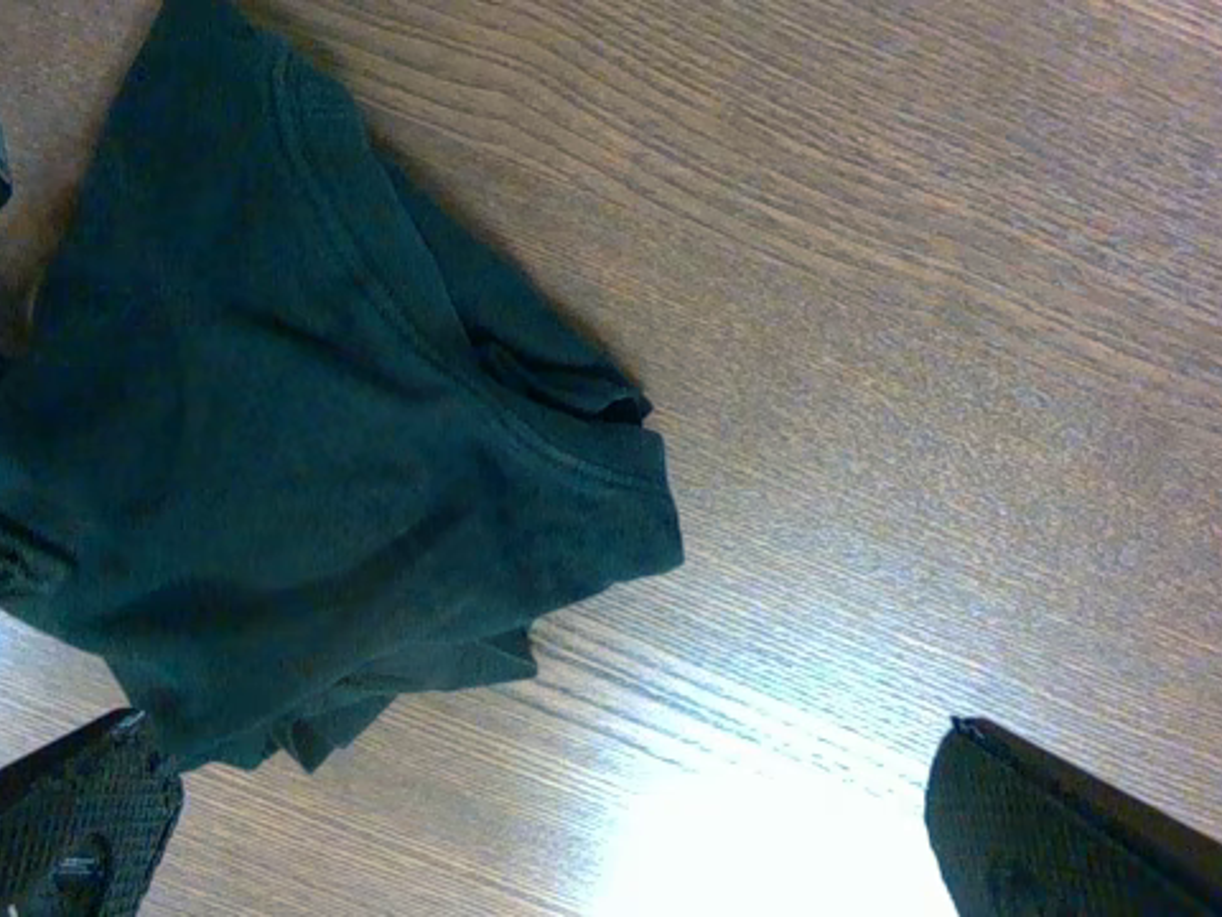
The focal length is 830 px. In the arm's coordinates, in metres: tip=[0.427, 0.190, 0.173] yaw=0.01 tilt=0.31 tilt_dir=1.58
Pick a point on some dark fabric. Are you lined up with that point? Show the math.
Dark fabric: at (329, 449)
Where the gripper would land: (552, 504)
Error right in the image ≈ -0.070 m
Error up in the image ≈ 0.018 m
Image right, in the arm's axes = (cos(yaw), sin(yaw)) = (cos(0.01), sin(0.01)) = (1.000, 0.010)
Image up, in the arm's axes = (-sin(yaw), cos(yaw)) = (-0.010, 1.000)
Move = error right × image right + error up × image up = -0.070 × (1.000, 0.010) + 0.018 × (-0.010, 1.000) = (-0.070, 0.017) m
Goal = tip + move = (0.427, 0.190) + (-0.070, 0.017) = (0.357, 0.207) m
Length of the move = √((-0.070)² + 0.017²) = 0.072 m
Lined up (within 0.02 m)? 0.072 ≥ 0.02, so no
